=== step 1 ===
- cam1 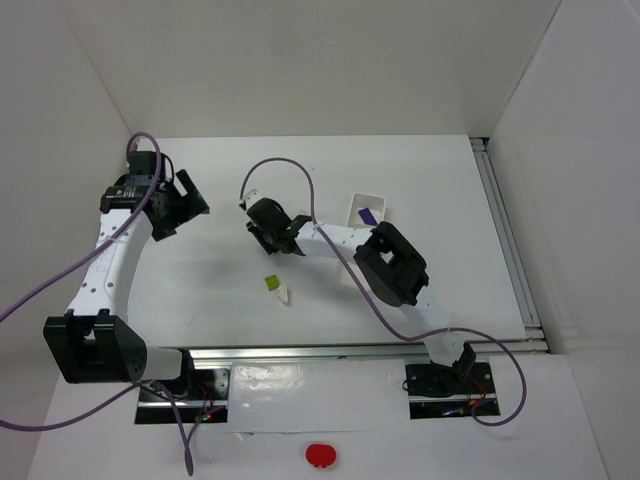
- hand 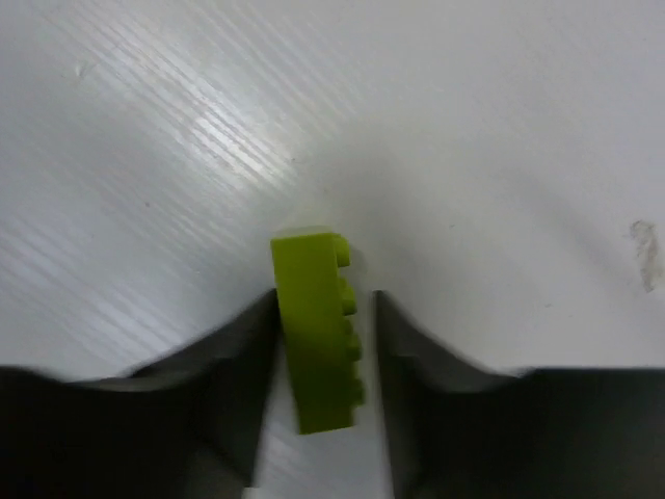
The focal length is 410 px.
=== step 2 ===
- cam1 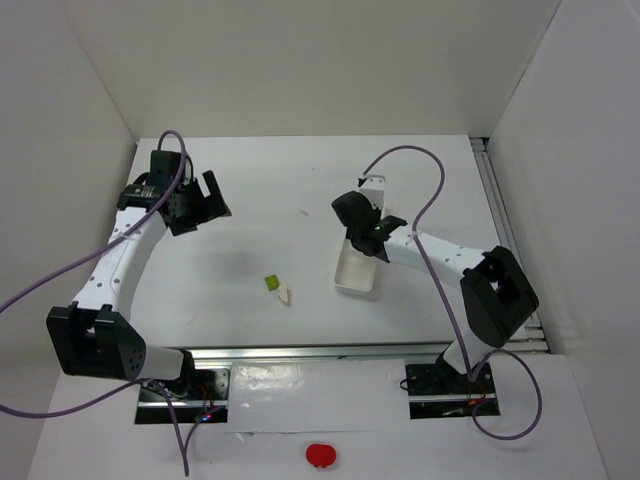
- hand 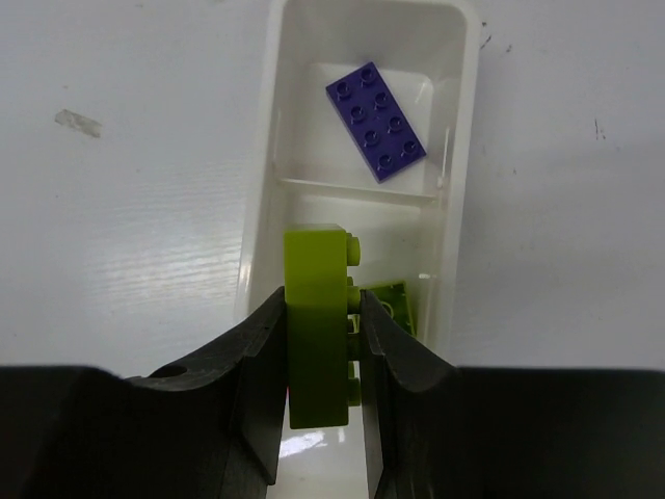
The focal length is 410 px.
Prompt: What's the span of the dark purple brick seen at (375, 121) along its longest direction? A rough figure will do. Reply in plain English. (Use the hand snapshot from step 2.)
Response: around 6 cm

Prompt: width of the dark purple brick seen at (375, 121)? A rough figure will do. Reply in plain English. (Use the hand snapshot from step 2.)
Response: I'd estimate 3 cm.

